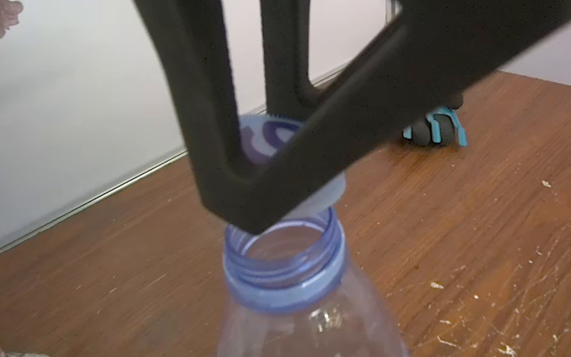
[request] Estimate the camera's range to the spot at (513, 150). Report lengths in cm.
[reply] Its depth is about 44.3 centimetres.
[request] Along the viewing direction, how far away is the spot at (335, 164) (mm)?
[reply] The depth is 75 millimetres.
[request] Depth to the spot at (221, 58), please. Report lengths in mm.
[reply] Roughly 70 millimetres.
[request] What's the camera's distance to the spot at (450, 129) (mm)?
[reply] Estimated at 470 millimetres.
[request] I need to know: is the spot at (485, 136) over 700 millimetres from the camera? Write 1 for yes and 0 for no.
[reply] 0
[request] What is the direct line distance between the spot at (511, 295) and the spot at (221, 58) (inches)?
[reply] Roughly 12.4 inches.
